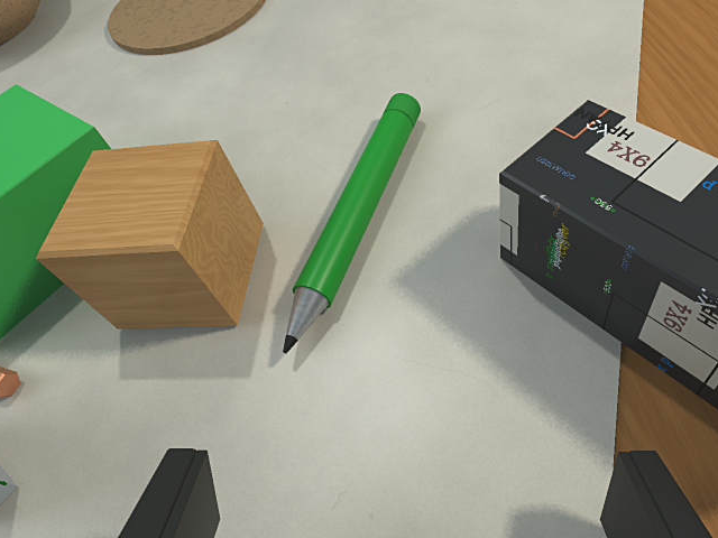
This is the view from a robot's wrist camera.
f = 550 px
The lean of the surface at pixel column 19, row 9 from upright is 39°.
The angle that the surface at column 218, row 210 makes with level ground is 90°.
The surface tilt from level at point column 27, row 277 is 90°.
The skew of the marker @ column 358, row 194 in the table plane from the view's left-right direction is 68°.
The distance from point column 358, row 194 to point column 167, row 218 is 7 cm.
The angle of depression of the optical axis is 52°.
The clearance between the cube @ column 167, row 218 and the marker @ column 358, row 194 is 2 cm.
